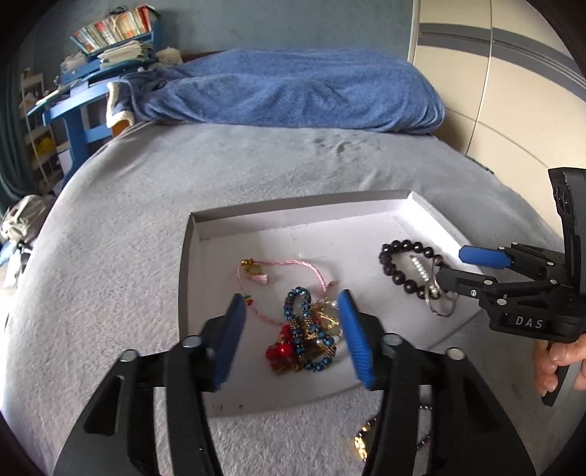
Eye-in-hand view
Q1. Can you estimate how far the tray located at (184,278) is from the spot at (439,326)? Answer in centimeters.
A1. 22.6 cm.

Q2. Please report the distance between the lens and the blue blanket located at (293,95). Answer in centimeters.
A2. 67.5 cm.

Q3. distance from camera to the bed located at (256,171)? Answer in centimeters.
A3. 36.9 cm.

